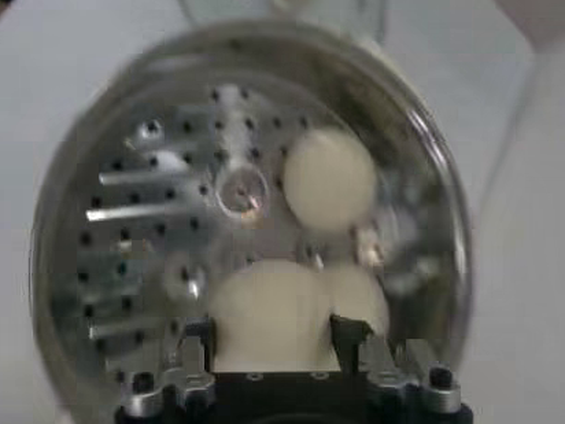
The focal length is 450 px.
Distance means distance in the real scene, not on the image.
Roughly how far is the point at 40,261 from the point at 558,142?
0.655 m

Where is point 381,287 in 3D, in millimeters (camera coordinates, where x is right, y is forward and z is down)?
(80, 369, 61)

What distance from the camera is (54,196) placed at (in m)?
0.233

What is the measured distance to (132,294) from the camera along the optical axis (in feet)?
0.960

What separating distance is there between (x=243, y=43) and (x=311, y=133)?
0.092 m

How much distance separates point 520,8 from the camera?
88.0 cm

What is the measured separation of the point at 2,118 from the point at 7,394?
0.246 m

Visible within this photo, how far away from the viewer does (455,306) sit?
0.344 metres

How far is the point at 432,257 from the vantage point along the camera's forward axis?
1.193ft

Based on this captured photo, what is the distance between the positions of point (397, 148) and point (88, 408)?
0.924ft

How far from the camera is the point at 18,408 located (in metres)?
0.379

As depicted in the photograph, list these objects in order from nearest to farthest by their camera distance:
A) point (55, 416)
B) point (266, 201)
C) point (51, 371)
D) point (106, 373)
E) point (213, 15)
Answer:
point (51, 371), point (106, 373), point (266, 201), point (55, 416), point (213, 15)

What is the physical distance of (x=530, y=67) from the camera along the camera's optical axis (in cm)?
74.0

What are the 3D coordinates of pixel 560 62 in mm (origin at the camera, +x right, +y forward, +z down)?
(425, 722, -229)

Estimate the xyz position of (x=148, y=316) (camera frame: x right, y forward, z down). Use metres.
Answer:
(-0.090, 0.296, 0.070)

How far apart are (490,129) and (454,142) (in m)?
0.078

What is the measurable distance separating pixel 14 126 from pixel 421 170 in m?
0.358

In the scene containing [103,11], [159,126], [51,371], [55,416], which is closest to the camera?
[51,371]

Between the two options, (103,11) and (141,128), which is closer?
(141,128)

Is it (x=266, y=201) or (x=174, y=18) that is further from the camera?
(x=174, y=18)

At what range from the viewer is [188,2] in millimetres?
489

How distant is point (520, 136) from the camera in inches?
27.27

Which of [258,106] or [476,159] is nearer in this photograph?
[258,106]
